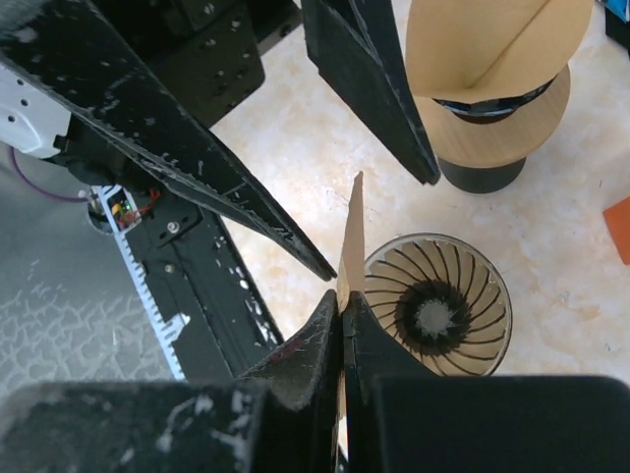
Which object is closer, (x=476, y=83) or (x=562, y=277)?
(x=476, y=83)

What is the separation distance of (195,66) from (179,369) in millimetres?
440

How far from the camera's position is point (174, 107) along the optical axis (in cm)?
11.9

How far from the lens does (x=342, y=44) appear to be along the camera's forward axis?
14.7 cm

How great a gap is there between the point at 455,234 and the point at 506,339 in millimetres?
195

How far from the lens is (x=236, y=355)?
0.502 metres

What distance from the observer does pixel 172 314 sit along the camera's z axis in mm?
535

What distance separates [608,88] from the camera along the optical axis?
41.8 cm

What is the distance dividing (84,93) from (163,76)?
0.044 m

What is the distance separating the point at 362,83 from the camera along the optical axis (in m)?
0.155

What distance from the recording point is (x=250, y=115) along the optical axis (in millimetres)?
559

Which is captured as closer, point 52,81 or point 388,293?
point 52,81

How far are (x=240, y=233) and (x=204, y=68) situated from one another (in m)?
0.386

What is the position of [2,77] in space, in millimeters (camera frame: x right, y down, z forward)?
(-265, -135, 399)

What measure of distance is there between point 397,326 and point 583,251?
21.1 cm

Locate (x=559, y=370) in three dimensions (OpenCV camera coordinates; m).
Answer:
(0.228, 0.125, 0.388)

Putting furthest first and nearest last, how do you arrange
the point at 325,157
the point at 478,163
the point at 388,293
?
the point at 325,157 → the point at 388,293 → the point at 478,163

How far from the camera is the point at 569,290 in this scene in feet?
1.306

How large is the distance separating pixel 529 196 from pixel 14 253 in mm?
666

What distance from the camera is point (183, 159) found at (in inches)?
5.01

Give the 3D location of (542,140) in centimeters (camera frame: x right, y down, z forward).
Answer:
(16.1, -6.8, 29.6)

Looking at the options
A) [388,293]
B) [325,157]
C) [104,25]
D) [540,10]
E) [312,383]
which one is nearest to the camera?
[312,383]
